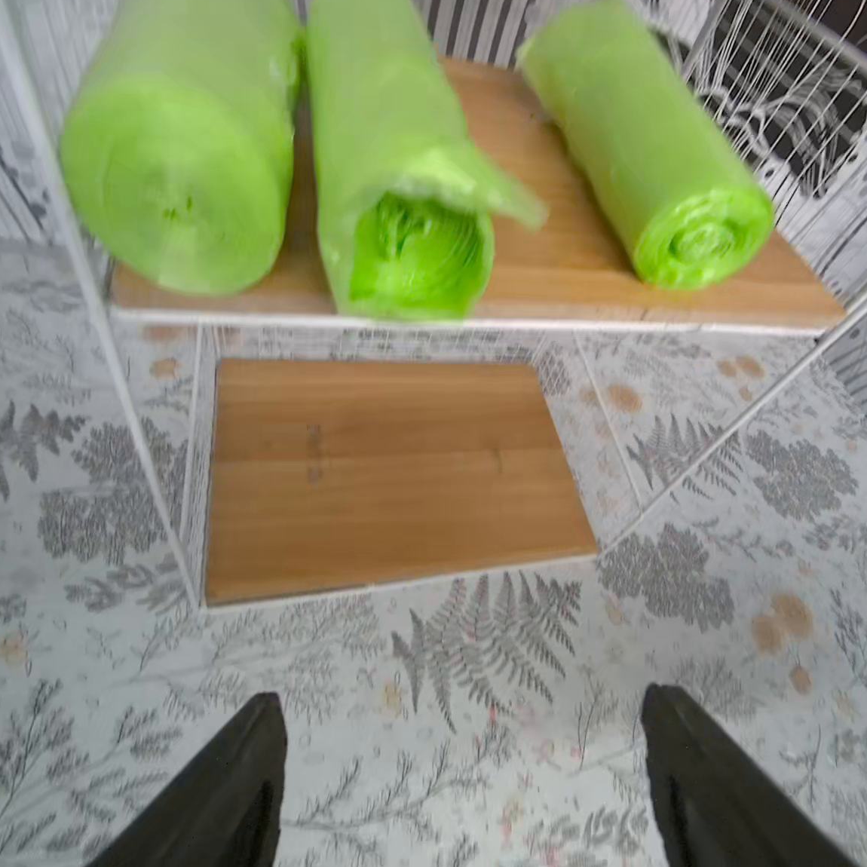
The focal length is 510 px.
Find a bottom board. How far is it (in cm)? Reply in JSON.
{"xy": [387, 470], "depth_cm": 40.0}
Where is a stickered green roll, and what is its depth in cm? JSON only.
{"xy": [413, 190], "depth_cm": 12.0}
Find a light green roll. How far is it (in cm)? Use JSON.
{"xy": [684, 203], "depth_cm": 17.6}
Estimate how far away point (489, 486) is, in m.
0.418
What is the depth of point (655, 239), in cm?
18.5
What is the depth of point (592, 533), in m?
0.419
